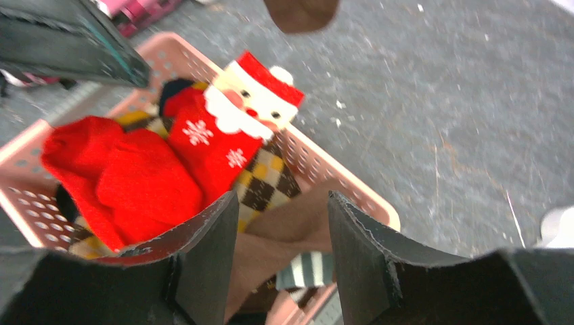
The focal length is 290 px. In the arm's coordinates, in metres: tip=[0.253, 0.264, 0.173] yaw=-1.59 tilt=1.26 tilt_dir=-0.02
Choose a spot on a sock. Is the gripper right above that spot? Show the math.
Sock: pixel (148, 189)
Spot straight below the gripper: (283, 223)
Gap right in the image ≈ -0.099 m
Gap up in the image ≈ 0.021 m
Image right, in the arm's axes = (cos(yaw), sin(yaw)) = (cos(-1.59), sin(-1.59)) = (-0.019, -1.000)
Image up, in the arm's axes = (-sin(yaw), cos(yaw)) = (1.000, -0.019)
Move = gap right · image right + gap up · image up = -0.099 · (-0.019, -1.000) + 0.021 · (1.000, -0.019) = (0.023, 0.099) m
New position = tip + move = (0.253, 0.264) + (0.023, 0.099) = (0.276, 0.363) m
Distance to move = √(0.023² + 0.099²) = 0.102 m
Lined up (within 0.02 m)? 0.102 ≥ 0.02, so no
